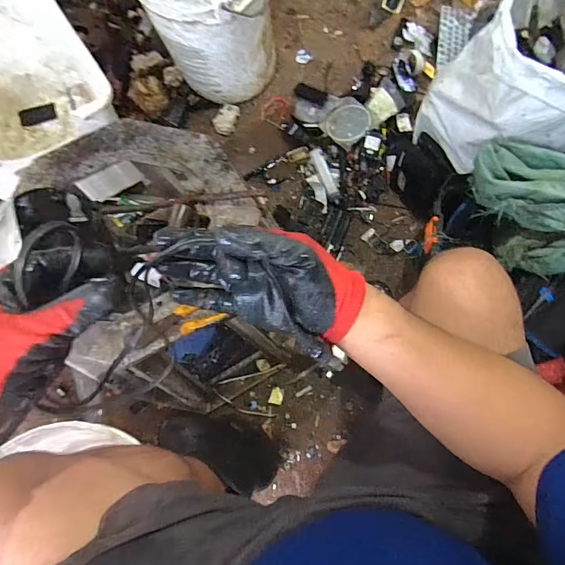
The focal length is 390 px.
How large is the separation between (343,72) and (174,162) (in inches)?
26.25

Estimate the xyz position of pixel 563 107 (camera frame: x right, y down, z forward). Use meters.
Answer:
(0.428, -0.265, 0.555)

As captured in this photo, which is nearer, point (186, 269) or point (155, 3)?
point (186, 269)

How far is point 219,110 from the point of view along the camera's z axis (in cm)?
111.3

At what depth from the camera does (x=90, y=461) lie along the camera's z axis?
47.9 cm

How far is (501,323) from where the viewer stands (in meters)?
0.394

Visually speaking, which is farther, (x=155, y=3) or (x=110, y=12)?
(x=110, y=12)

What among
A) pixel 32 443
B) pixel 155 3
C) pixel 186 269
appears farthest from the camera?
pixel 155 3

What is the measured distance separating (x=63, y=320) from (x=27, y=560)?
26.8 cm

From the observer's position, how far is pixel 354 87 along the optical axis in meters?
1.097

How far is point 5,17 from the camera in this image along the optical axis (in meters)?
0.991

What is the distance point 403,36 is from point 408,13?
0.283 ft

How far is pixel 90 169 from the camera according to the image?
0.698 meters

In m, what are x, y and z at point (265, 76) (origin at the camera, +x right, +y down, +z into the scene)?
(-0.035, -0.548, 1.091)

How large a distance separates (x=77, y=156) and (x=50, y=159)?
0.041m

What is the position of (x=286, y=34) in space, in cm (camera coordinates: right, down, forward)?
(2.3, -69.3, 114.4)

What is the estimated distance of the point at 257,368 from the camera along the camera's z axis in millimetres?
879

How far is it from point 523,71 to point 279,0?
90.0 centimetres

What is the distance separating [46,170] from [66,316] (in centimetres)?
52.2

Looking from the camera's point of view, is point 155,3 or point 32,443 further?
point 155,3

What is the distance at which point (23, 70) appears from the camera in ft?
3.501

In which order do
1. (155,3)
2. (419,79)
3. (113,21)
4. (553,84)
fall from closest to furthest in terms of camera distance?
(553,84)
(155,3)
(419,79)
(113,21)

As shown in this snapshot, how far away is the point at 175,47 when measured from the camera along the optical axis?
959mm
